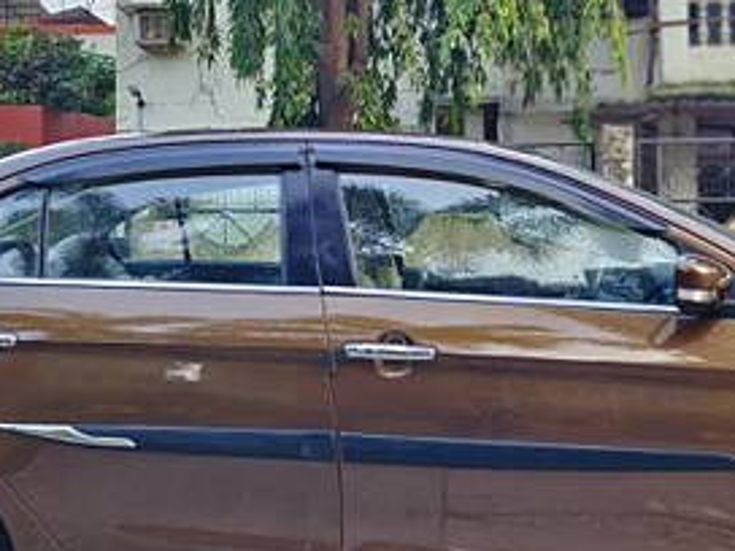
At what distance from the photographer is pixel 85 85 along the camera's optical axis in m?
24.0

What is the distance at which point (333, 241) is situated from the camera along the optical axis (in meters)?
3.65

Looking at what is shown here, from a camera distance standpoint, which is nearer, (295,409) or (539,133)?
(295,409)

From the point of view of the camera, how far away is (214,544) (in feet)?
11.8

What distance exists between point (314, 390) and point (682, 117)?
14.2 meters

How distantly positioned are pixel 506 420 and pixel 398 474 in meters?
0.33

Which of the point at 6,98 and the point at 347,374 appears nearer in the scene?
the point at 347,374

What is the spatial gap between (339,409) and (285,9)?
25.6ft

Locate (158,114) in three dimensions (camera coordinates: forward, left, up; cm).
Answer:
(1873, 303, 233)

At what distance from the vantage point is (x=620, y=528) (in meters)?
3.50

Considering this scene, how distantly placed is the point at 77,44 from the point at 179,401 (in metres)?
22.5

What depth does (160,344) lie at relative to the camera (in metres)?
3.58

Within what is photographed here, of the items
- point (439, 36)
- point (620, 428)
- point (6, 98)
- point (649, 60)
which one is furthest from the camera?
point (6, 98)

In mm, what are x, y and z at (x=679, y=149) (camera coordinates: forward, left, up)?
(15802, -3848, 1549)

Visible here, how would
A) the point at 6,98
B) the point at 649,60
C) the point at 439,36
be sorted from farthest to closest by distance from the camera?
the point at 6,98 → the point at 649,60 → the point at 439,36

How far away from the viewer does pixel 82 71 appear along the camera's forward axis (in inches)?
947

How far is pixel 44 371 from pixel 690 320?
177 centimetres

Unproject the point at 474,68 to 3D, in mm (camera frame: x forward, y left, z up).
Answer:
(11828, -985, 1906)

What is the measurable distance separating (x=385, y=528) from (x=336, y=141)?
110 centimetres

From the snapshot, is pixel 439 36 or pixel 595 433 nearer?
pixel 595 433

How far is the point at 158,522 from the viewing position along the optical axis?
361 centimetres

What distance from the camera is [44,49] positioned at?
2382cm

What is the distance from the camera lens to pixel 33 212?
12.5ft
